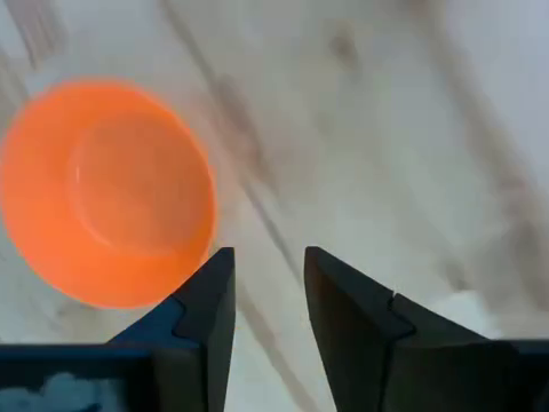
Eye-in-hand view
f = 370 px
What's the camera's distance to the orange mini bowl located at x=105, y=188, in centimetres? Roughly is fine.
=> 23
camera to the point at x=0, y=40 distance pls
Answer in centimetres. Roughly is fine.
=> 21
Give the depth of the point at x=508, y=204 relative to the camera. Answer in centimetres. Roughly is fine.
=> 21
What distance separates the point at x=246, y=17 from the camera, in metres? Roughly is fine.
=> 0.20
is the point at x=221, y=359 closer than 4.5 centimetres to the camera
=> no
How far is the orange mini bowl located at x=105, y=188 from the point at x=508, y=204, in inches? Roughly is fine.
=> 9
